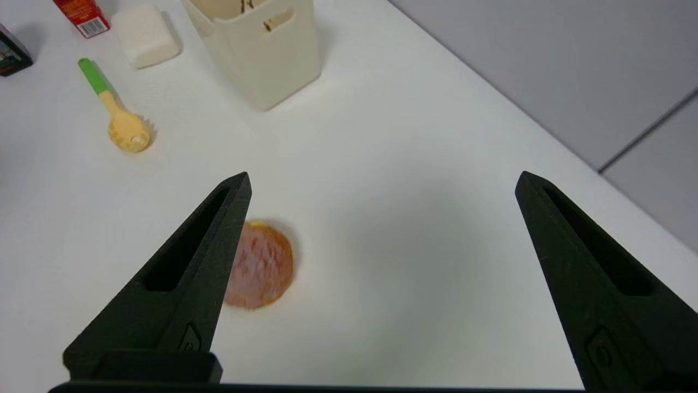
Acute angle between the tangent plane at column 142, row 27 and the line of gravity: 88°
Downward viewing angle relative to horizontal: 65°
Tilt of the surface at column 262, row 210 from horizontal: 0°
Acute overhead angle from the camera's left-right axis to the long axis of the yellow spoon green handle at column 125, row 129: 47°
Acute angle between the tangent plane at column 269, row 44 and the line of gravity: 0°
